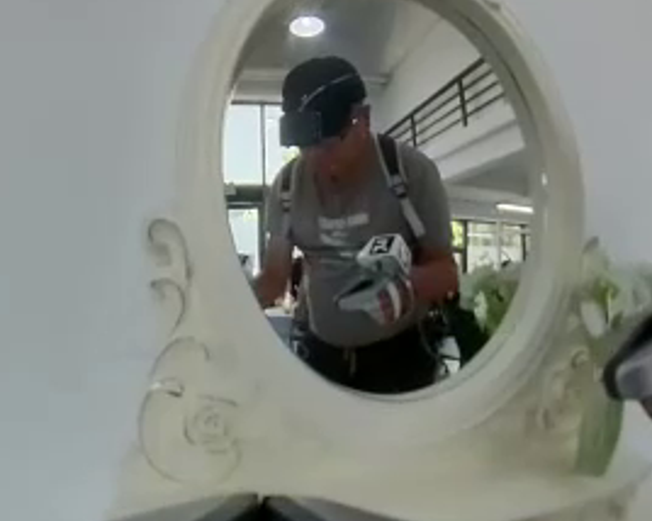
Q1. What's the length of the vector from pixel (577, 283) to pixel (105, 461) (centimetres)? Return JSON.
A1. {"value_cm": 68.1}

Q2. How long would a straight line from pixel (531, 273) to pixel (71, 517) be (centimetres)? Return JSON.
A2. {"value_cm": 72.3}

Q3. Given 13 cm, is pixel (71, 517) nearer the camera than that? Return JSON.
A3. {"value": false}

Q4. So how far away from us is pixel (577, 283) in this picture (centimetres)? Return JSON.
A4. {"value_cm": 50.8}

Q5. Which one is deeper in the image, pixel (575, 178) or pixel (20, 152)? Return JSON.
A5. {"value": "pixel (575, 178)"}

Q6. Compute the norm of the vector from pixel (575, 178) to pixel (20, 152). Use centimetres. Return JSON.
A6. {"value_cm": 76.0}

